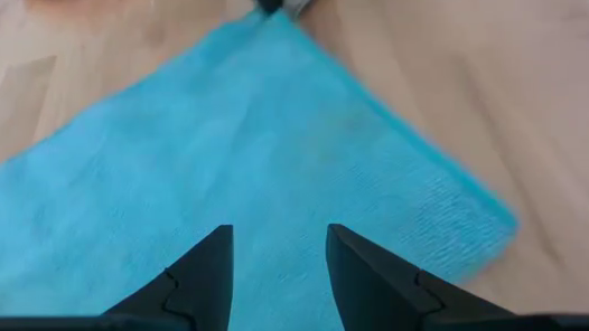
Prompt: What direction, left or right, puts the gripper in line with the blue cloth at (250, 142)?
Response: left

Prompt: What's the approach-axis offset to the blue cloth from the fingertips? Don't use digits.
Response: four inches

